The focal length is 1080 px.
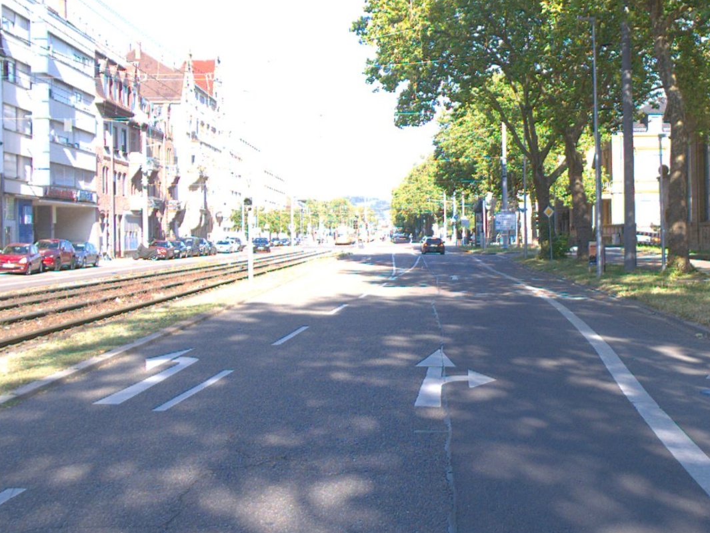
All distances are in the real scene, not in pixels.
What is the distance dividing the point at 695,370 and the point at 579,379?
2.05 meters

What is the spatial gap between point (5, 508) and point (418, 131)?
45.0 meters

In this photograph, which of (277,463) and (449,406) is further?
(449,406)

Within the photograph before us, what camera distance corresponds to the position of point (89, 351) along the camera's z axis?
15234 mm

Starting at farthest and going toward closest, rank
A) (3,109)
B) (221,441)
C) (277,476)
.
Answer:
1. (3,109)
2. (221,441)
3. (277,476)

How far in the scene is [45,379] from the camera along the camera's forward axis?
475 inches

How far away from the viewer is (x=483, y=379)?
40.6 ft

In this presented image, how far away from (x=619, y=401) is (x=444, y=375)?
8.15 feet

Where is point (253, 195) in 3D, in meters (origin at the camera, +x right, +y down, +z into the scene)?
(-3.19, -2.14, 34.65)

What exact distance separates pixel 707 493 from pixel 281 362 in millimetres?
8134

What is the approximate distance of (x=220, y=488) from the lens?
7.00 metres

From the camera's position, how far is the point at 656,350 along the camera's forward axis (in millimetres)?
15608

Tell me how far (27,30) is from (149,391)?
63.5m

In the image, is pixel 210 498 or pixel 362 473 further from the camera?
pixel 362 473

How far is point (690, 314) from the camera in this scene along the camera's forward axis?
67.3 ft

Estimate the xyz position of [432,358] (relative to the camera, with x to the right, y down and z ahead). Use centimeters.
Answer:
(105, 118, 1458)

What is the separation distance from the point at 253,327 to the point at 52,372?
7.13 m

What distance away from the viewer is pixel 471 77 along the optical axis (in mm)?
47395

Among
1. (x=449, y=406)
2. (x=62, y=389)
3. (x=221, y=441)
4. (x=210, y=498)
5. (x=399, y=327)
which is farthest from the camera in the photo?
(x=399, y=327)

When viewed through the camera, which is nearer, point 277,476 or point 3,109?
point 277,476

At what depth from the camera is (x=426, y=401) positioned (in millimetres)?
10681

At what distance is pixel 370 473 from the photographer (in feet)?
24.1

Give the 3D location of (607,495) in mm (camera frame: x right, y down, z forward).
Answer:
(1569, 1361, 6650)
